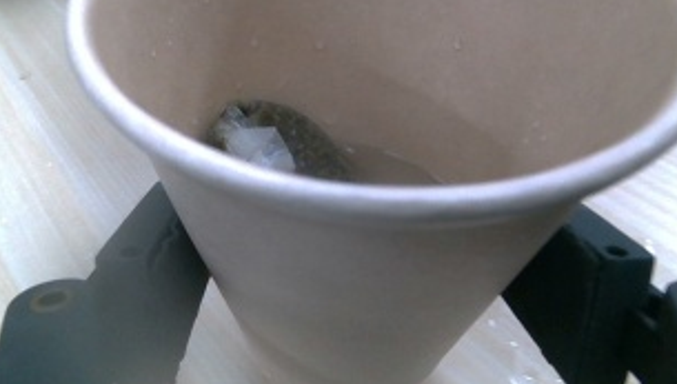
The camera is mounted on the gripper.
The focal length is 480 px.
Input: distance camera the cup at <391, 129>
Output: About 110 millimetres from the camera.
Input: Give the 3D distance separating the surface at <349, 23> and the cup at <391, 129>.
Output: Approximately 27 millimetres.
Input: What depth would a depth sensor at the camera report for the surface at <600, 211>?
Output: About 182 millimetres.
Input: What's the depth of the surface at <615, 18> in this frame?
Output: Looks like 65 millimetres.
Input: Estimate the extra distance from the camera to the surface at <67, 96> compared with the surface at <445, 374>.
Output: 73 millimetres.
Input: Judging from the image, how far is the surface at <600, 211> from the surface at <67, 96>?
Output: My estimate is 231 millimetres.
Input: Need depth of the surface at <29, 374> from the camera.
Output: I'd estimate 51 millimetres.
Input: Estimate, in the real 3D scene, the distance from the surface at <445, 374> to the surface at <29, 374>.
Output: Straight line: 117 millimetres.
